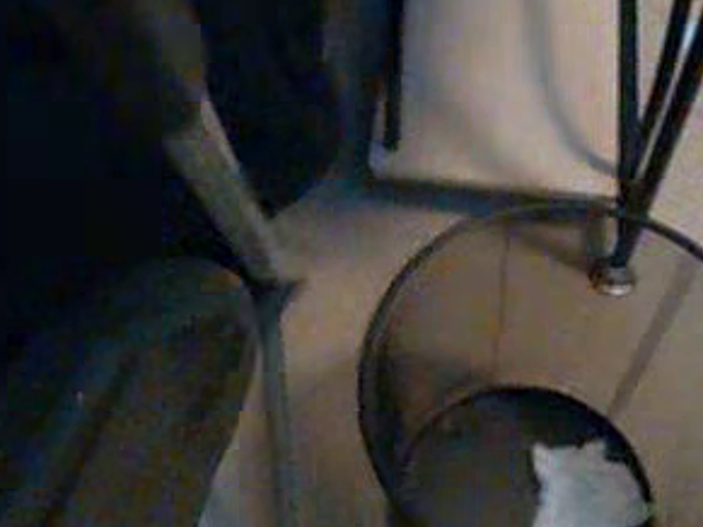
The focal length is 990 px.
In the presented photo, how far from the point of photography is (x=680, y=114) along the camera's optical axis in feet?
2.200

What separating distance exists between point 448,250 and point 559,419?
187 mm

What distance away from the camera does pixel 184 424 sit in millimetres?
86

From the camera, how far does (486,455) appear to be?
0.757m

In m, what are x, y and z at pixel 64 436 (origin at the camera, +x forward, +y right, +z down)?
(0.069, -0.019, 0.011)

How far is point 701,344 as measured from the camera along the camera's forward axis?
0.661m

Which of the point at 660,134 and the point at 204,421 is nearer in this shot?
the point at 204,421

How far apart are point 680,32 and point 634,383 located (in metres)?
0.263

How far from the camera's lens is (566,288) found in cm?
72.1

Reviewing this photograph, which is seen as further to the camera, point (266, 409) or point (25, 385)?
point (266, 409)

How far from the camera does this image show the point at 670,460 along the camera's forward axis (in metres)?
0.716

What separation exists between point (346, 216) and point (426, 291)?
175 millimetres

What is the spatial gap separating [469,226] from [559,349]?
15.3 centimetres

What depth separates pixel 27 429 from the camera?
70 millimetres

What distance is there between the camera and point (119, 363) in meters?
0.076

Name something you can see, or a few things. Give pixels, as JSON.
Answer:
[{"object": "mesh bin", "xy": [573, 438]}]

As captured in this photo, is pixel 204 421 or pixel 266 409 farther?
pixel 266 409

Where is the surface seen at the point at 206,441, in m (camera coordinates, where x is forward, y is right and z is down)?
(0.093, -0.013, 0.016)
